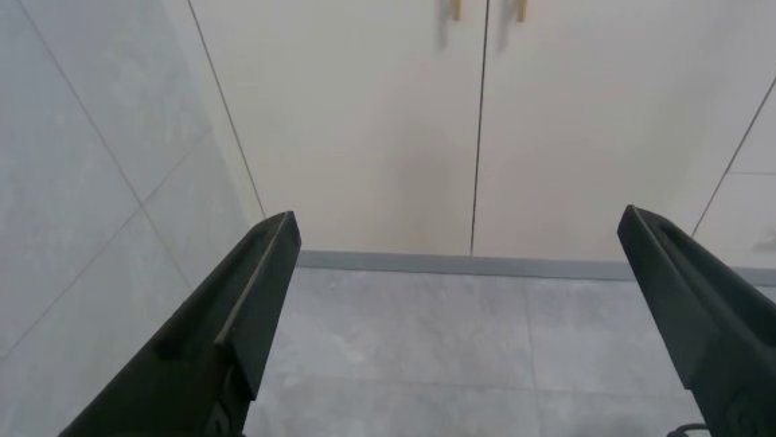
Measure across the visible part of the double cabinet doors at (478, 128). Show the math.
True size ~ 79.5 cm
Edge pixels: (237, 128), (745, 128)
Apparent size = 745 - 237 = 508 px
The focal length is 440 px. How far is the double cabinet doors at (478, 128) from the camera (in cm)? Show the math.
Distance = focal length * true size / apparent size = 440 * 79.5 / 508 = 68.9 cm
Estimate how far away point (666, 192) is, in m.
0.749
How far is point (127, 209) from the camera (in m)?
0.521
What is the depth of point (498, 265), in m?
0.974
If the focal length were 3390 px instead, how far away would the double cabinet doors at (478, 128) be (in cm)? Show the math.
Distance = focal length * true size / apparent size = 3390 * 79.5 / 508 = 530.5 cm
